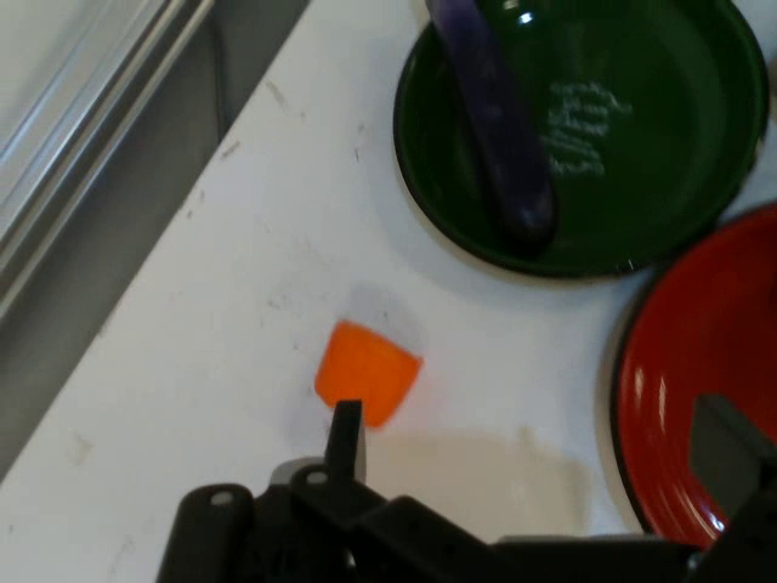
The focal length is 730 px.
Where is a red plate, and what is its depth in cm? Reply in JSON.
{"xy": [702, 337], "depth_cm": 41.7}
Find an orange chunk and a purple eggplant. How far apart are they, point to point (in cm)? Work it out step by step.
Orange chunk: at (366, 367), depth ≈ 41.6 cm
Purple eggplant: at (514, 157), depth ≈ 44.3 cm
Difference across the image ≈ 15.2 cm
Depth difference = 44.3 - 41.6 = 2.7 cm
Distance = sqrt(difference across the image^2 + depth difference^2) = sqrt(15.2^2 + 2.7^2) = 15.4 cm
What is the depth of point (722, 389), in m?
0.41
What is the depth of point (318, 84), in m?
0.54
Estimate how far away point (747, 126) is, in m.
0.44
